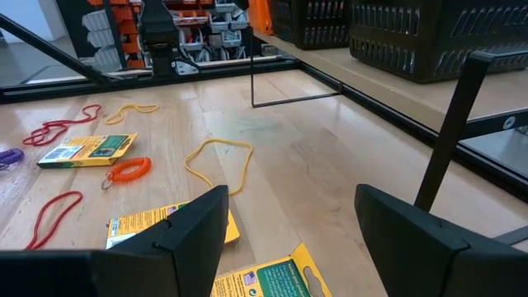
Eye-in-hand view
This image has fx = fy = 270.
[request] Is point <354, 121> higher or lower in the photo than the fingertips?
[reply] higher
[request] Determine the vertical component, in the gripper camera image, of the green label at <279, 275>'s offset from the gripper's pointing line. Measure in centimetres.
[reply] down 11.6 centimetres
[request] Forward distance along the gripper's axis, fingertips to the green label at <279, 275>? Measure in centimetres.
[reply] around 7.3 centimetres
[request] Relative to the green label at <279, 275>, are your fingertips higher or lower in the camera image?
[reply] higher
